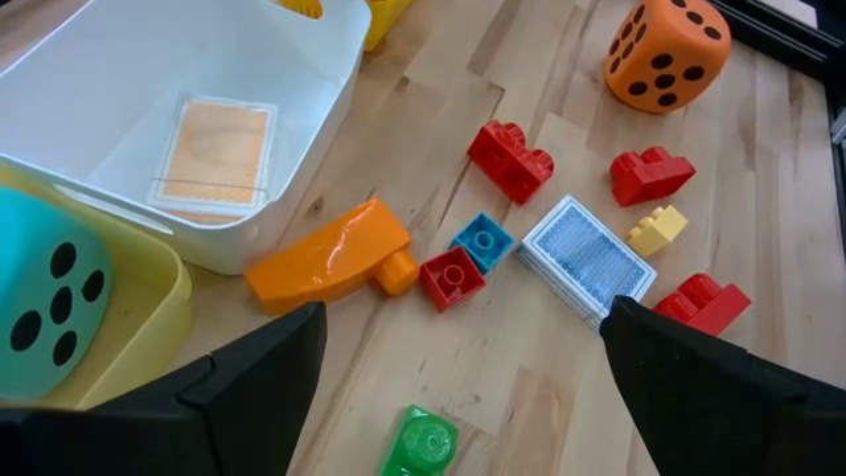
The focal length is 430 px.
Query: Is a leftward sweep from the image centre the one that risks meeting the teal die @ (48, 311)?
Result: yes
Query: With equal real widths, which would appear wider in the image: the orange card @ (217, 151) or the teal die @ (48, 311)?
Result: the teal die
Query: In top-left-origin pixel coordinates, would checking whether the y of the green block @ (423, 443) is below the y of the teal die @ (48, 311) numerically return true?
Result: no
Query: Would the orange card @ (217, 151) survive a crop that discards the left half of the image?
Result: no
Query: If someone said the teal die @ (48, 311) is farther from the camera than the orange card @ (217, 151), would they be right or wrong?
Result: wrong
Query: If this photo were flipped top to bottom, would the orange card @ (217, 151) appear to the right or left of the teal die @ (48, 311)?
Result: right
